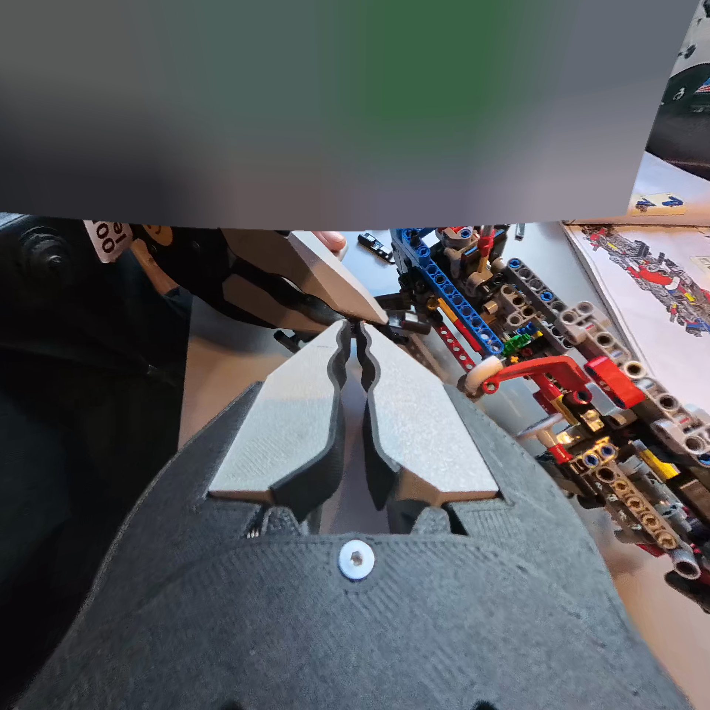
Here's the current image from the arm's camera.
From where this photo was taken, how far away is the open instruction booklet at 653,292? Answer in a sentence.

The open instruction booklet at 653,292 sits 294 mm from the camera.

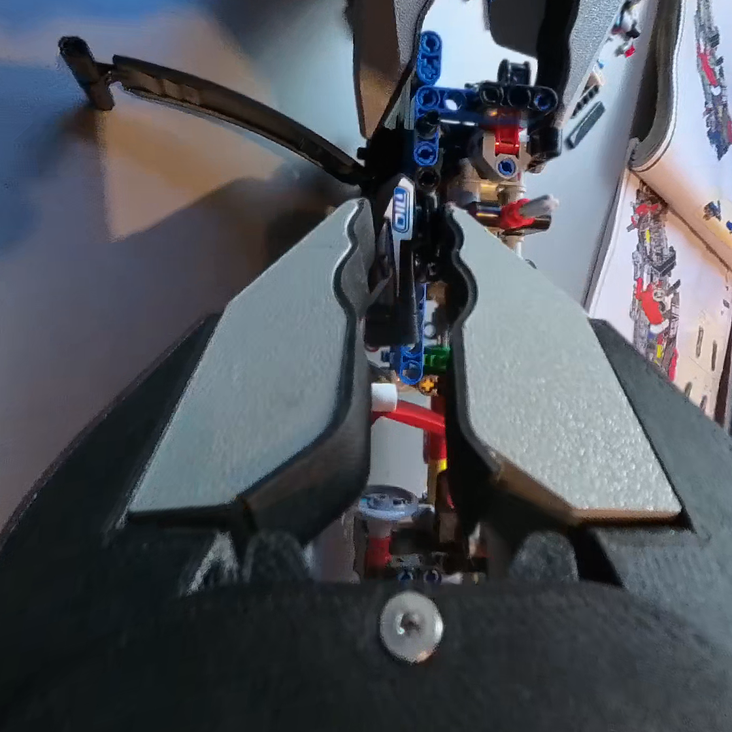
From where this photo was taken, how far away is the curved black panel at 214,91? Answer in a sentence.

The curved black panel at 214,91 sits 157 mm from the camera.

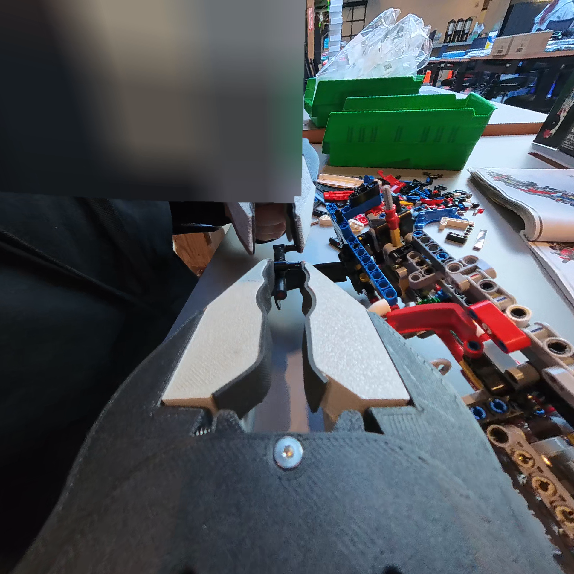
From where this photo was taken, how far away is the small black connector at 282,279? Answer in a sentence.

The small black connector at 282,279 sits 140 mm from the camera.

